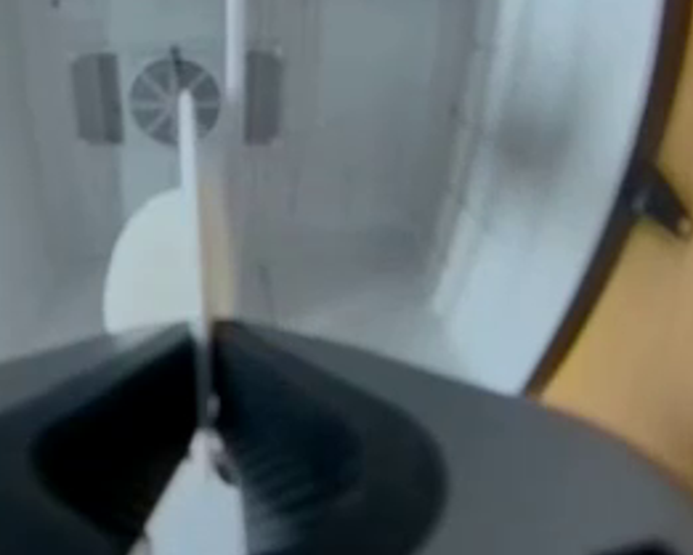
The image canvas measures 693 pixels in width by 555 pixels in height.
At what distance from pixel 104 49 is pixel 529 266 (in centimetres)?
37.2

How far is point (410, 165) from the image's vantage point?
402 millimetres

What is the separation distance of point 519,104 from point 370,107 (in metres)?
0.134

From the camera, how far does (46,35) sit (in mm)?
223

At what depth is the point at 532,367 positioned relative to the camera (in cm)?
31.3

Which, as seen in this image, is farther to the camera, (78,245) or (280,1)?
(78,245)

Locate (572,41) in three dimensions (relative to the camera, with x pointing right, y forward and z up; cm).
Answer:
(14.7, 21.7, 12.7)

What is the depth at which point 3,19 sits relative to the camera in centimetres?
17.6

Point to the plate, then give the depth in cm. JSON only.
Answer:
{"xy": [160, 269], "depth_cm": 12.9}

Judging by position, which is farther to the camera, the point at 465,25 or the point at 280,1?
the point at 465,25

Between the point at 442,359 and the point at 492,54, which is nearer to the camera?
the point at 492,54

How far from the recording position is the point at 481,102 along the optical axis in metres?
0.305

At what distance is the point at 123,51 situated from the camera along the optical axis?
0.837 feet

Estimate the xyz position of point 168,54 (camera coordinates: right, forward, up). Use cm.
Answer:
(-14.0, 26.8, 17.9)

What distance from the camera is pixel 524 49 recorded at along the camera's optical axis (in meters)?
0.252

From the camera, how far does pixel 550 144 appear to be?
258 mm

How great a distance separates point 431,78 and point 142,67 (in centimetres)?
26.5

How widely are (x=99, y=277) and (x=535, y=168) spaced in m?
0.382
